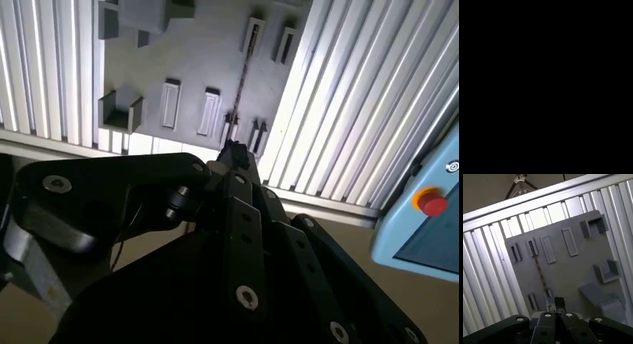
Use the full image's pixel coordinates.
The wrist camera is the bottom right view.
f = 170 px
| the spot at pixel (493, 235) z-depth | 35 centimetres. |
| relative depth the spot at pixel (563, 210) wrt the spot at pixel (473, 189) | -70 centimetres. |
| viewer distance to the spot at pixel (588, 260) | 36 centimetres. |
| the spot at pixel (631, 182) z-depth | 36 centimetres. |
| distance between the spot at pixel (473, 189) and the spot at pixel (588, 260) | 99 centimetres. |
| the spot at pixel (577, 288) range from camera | 37 centimetres. |
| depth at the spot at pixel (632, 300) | 39 centimetres. |
